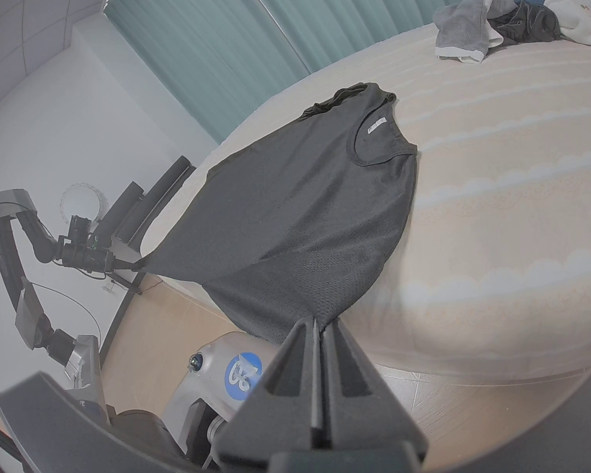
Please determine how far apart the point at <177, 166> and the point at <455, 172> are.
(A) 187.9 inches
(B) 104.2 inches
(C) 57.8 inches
(B)
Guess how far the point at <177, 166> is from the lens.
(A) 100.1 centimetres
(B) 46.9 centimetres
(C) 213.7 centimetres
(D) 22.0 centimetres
(C)
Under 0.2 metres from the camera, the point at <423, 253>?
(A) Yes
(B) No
(A)
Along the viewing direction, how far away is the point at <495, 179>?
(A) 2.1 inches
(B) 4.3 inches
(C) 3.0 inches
(B)
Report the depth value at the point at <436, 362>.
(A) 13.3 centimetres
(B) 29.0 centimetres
(A)
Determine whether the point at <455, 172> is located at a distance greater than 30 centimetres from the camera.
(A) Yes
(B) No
(B)
